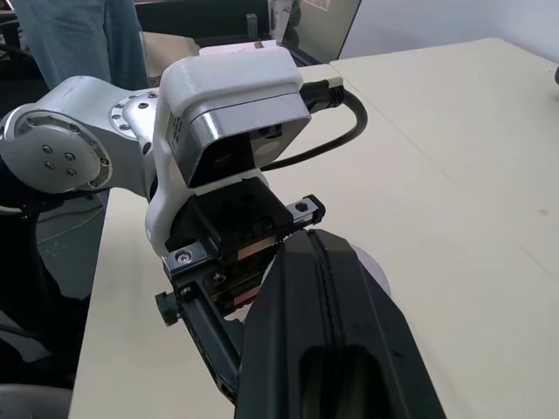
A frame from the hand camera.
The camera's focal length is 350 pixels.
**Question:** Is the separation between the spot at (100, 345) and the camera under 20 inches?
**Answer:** Yes

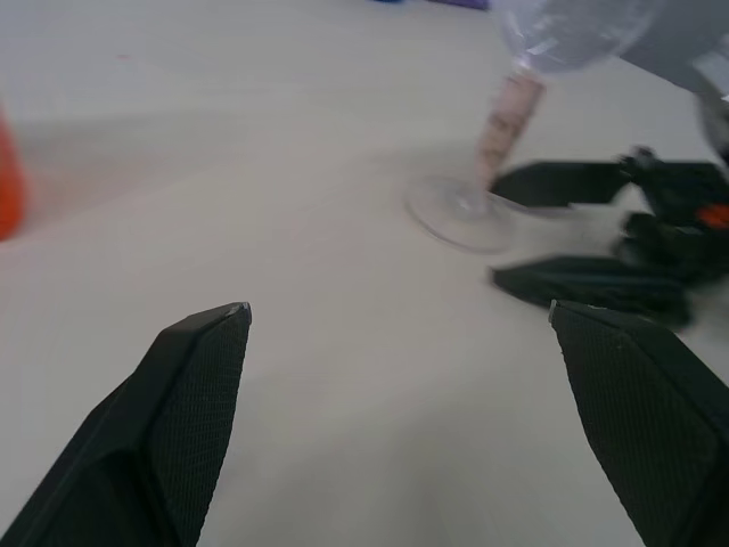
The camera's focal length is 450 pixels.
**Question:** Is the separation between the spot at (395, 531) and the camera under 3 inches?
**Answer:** No

